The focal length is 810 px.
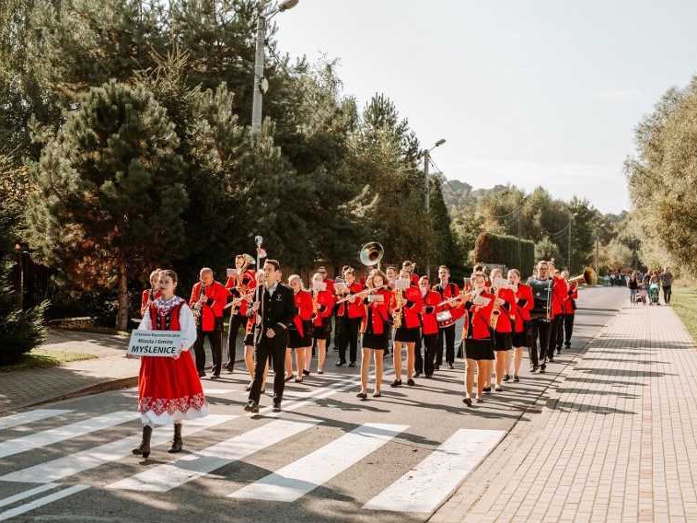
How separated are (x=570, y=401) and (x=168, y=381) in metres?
6.35

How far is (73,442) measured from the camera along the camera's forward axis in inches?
351

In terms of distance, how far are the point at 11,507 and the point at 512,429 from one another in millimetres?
5890

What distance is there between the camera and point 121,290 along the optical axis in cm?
2185

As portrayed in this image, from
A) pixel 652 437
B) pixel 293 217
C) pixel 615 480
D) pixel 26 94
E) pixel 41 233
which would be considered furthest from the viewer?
pixel 26 94

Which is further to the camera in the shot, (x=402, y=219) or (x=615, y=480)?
(x=402, y=219)

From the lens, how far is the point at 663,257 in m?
45.5

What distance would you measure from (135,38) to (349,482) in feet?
78.0

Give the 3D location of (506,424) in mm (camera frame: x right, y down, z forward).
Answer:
(2018, 2071, 10319)

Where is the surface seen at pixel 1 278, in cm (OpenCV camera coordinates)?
(-643, 32, 1485)

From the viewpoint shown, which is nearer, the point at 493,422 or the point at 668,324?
the point at 493,422

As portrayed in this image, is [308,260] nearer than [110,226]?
No

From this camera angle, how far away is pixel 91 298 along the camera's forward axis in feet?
77.0

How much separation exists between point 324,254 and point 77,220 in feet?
45.2

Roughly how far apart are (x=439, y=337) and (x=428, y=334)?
90.9 inches

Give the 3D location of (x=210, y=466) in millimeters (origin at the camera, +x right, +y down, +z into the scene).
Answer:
(-1352, 2004, 7880)

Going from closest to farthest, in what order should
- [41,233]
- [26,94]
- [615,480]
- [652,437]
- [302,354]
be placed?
[615,480], [652,437], [302,354], [41,233], [26,94]

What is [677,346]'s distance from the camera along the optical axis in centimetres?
2062

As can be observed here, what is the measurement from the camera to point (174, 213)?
20.1 metres

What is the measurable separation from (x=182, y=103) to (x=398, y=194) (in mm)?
19499

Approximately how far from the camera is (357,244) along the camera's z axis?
32.9m

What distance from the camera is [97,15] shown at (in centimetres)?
2713

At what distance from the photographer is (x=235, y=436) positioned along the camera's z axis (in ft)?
30.6
